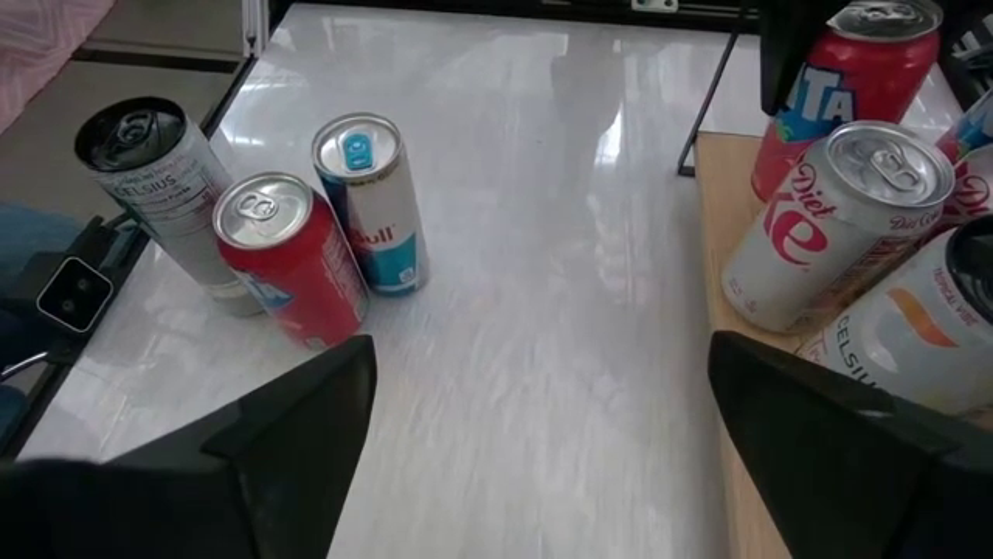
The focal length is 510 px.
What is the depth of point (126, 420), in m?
0.334
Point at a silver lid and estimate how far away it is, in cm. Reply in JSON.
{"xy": [264, 207], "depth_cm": 27.0}
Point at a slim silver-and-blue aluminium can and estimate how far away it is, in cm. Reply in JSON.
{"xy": [360, 154], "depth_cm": 27.6}
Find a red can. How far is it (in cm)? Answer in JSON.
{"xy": [281, 238], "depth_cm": 26.0}
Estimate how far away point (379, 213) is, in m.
0.297
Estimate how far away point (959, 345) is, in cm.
16.1
